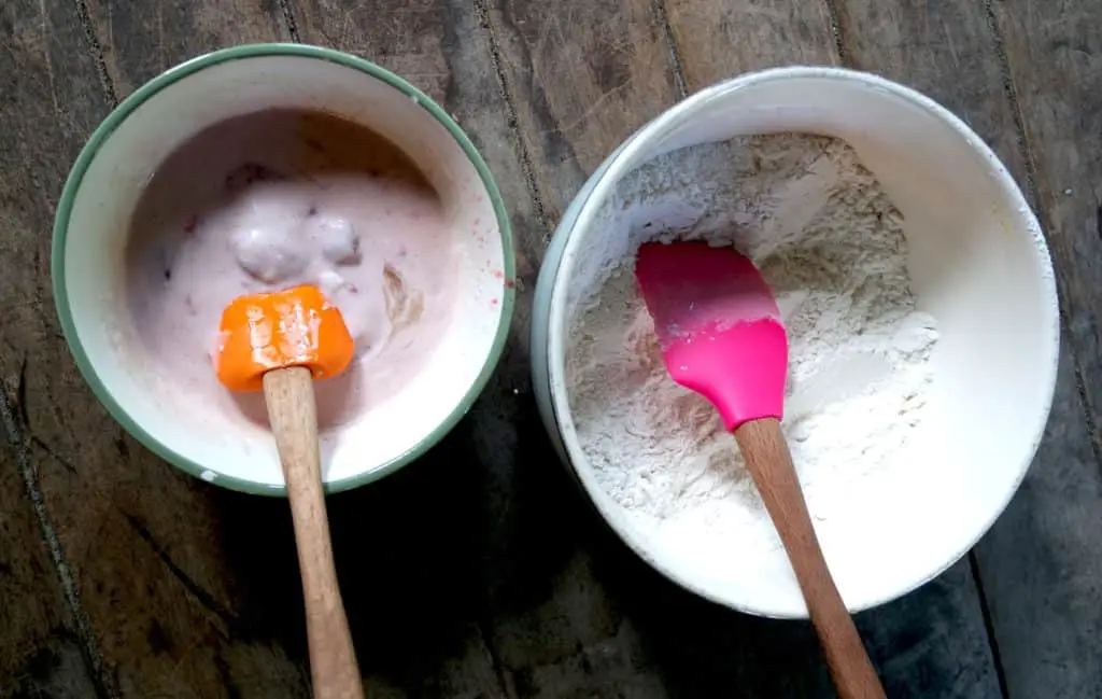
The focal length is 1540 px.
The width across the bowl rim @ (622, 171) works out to 8 inches.
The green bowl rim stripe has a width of 7 inches.
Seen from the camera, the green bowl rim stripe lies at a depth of 22 inches.
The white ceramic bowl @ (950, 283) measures 8 inches across.
